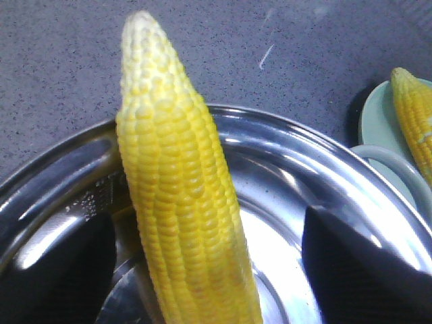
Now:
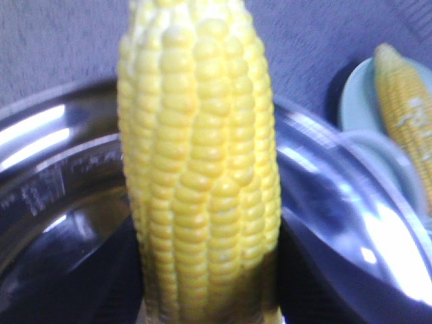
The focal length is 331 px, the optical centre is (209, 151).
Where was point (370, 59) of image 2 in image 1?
[387, 82]
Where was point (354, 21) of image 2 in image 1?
[371, 47]
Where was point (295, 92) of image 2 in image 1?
[316, 114]
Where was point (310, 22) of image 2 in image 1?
[327, 51]
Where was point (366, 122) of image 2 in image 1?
[388, 141]
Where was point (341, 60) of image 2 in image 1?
[360, 83]
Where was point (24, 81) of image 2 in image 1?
[75, 113]
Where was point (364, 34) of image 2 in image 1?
[382, 58]
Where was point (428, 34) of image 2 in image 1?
out of view
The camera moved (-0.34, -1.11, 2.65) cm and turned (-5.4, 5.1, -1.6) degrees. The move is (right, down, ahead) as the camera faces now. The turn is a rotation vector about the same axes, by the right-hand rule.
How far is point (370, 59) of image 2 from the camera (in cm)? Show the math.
Same point in image 1: (387, 82)
Lens distortion: small
Corrected for the turn = (387, 82) rotated by (5.4, -5.1, 1.6) degrees = (356, 57)
Shift in x = 356 − 370 = -14 px
Pixels from centre = 356 − 209 = 147 px
Depth = (focal length × move right − pixels from centre × move ahead) ÷ shift = (331 × (-0.34) − 147 × 2.65) ÷ (-14) = (-112.54 − 389.55) ÷ (-14) = -502.09 ÷ (-14) = 35.9 cm
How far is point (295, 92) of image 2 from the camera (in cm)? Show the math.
Same point in image 1: (316, 114)
Lens distortion: small
Corrected for the turn = (316, 114) rotated by (5.4, -5.1, 1.6) degrees = (287, 86)
Shift in x = 287 − 295 = -8 px, too small to triangulate
Depth ≈ 34.1 cm
